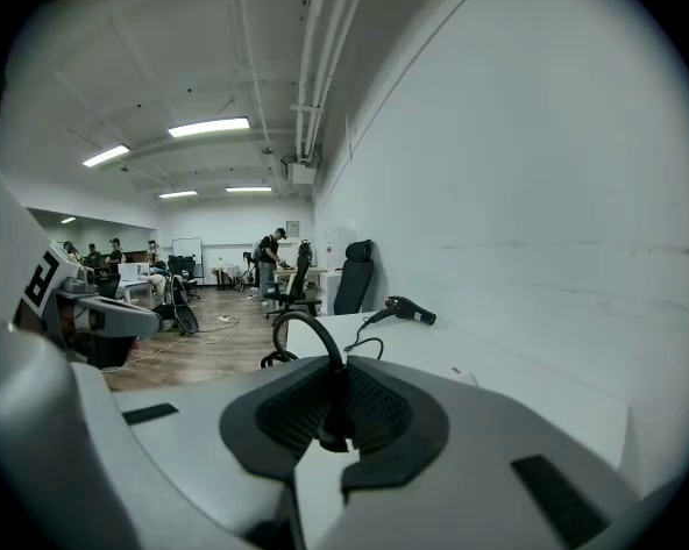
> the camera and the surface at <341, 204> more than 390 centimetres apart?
No
